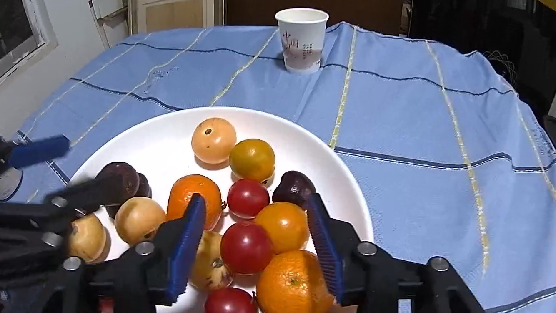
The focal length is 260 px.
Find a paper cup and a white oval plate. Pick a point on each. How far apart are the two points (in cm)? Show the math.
Paper cup: at (301, 26), depth ≈ 30.5 cm
White oval plate: at (157, 146), depth ≈ 24.4 cm
Difference in the image plane ≈ 21.7 cm
Depth difference = 30.5 − 24.4 = 6.1 cm
Total distance = √(difference in the image plane² + depth difference²) = √(21.7² + 6.1²) = 22.5 cm
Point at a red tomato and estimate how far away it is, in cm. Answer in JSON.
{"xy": [245, 243], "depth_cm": 13.1}
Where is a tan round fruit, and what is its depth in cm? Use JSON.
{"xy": [139, 218], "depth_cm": 15.7}
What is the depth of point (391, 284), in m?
0.058
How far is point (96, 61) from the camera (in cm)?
48.3
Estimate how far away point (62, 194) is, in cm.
10.0
